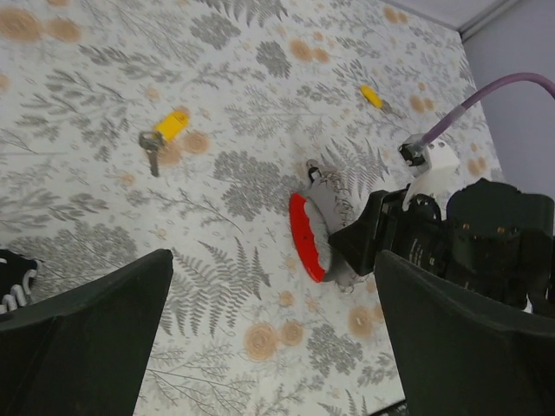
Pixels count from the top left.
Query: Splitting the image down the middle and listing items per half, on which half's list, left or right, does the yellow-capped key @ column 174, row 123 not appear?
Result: right
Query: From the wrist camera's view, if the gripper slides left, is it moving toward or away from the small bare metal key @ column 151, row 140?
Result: toward
